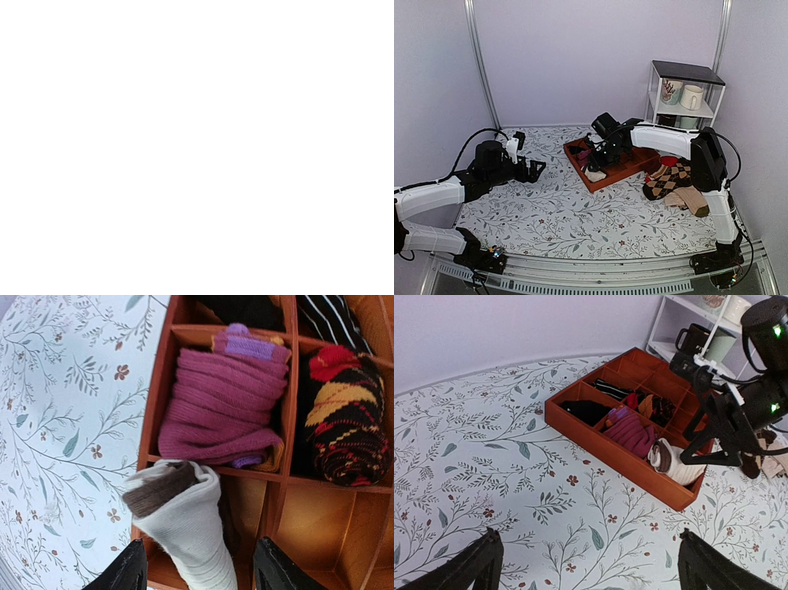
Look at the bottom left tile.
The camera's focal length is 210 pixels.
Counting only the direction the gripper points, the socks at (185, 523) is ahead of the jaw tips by 9mm.
